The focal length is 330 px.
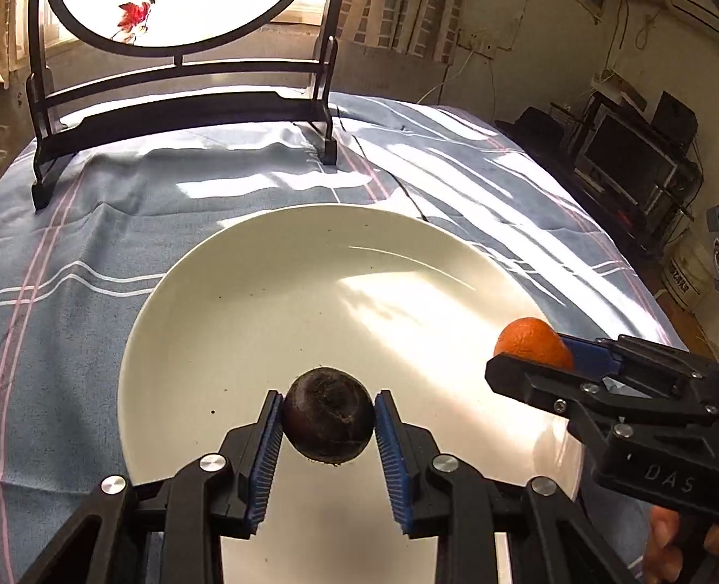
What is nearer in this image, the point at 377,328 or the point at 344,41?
the point at 377,328

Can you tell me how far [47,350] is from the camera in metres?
0.13

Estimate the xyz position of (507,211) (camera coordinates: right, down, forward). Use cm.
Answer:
(19.4, -10.7, 39.7)

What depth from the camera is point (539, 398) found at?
113 mm

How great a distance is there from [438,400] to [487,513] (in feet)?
0.42

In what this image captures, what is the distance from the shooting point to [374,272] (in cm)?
23.7

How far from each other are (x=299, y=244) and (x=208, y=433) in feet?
0.44

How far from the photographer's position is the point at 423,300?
0.23m

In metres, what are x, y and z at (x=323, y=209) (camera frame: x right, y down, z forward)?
(-0.025, -0.059, 0.232)

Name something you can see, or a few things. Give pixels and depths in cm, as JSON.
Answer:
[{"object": "round painted screen", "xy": [180, 99], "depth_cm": 29.7}, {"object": "white plate", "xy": [331, 289], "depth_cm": 21.9}, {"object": "orange", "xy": [529, 338], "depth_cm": 13.6}, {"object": "blue striped tablecloth", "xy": [61, 289], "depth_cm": 15.6}]

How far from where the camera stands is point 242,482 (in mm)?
68

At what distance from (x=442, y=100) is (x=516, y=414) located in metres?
1.22

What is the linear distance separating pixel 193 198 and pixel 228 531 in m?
0.29

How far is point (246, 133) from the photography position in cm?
38.7

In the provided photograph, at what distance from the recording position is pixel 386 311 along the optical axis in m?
0.22

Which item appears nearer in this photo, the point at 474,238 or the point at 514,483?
the point at 514,483

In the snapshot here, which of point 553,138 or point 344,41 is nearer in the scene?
point 344,41

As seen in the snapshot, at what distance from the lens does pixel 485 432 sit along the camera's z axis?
6.82 inches
